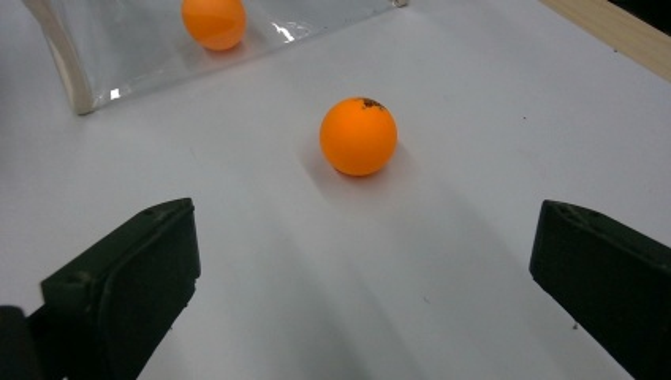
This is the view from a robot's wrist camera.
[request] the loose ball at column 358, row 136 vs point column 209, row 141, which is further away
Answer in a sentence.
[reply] Comparing point column 209, row 141 and the loose ball at column 358, row 136, the more distant object is point column 209, row 141.
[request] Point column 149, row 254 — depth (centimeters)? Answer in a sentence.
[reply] Point column 149, row 254 is at a depth of 6.5 cm.
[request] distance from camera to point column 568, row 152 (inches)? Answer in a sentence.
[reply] The depth of point column 568, row 152 is 7.8 in.
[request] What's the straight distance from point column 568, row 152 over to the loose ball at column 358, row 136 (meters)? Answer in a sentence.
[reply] The direct distance between point column 568, row 152 and the loose ball at column 358, row 136 works out to 0.131 m.
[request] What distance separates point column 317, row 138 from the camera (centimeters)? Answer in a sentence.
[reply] Point column 317, row 138 lies at roughly 20.1 cm from the camera.
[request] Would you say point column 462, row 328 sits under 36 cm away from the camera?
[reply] yep
